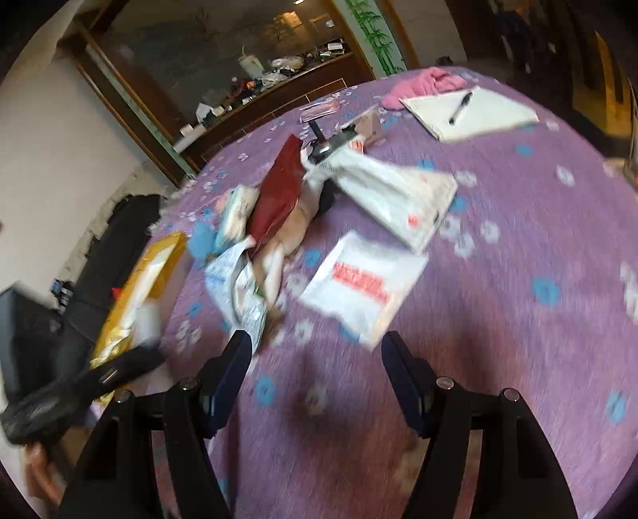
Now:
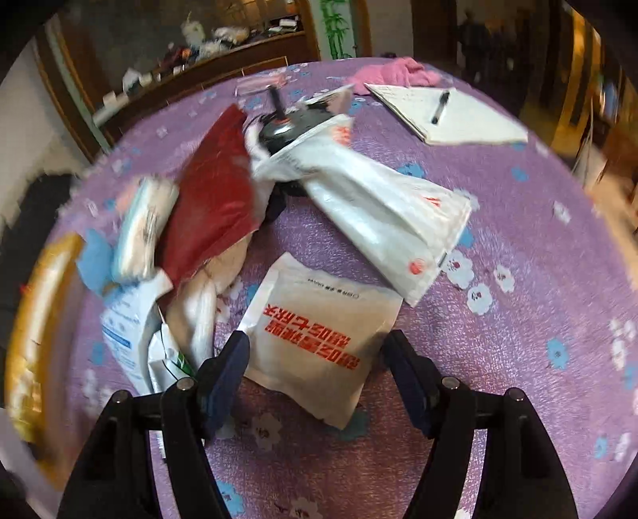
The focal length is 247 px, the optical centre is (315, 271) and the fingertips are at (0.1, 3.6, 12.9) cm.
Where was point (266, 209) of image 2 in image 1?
[318, 202]
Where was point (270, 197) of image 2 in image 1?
[321, 194]
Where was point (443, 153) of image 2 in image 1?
[453, 146]
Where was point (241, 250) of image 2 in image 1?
[300, 226]
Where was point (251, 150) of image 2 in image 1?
[305, 165]
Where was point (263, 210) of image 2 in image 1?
[316, 202]
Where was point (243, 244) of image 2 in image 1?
[302, 223]
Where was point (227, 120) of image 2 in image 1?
[288, 147]
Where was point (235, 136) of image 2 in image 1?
[294, 156]
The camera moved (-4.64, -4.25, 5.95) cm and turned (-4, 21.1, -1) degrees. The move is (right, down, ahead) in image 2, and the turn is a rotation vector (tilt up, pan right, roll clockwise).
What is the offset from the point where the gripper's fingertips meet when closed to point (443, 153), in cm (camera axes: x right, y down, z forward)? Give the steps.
Same point in image 1: (453, 146)
Lens distortion: too large to triangulate
Depth by eye ≈ 18.3 cm
Right of the camera ≈ 11.5 cm
Down from the camera ≈ -10.7 cm
Offset = (right, down, depth) - fingertips = (11.5, -10.7, 18.3) - (0.1, 3.6, 12.9) = (11.4, -14.3, 5.4) cm
Between the fingers? no
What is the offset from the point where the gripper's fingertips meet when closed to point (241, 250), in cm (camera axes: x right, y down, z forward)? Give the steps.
Same point in image 1: (300, 226)
Lens distortion: small
Without the rotation = (300, 226) rotated by (4, -21.1, 1) degrees = (202, 201)
Shift in y = 201 - 250 = -49 px
Pixels from centre = 201 - 271 = -70 px
Depth = (focal length · move down - pixels from centre · move ahead) / shift = (247 · (-4.25) - (-70) · 5.95) / (-49) = (-1049.75 - (-416.5)) / (-49) = -633.25 / (-49) = 12.9 cm
Right of the camera ≈ -4.1 cm
Down from the camera ≈ -1.1 cm
Offset = (right, down, depth) - fingertips = (-4.1, -1.1, 12.9) - (0.1, 3.6, 12.9) = (-4.2, -4.7, 0.0) cm
Between the fingers? no
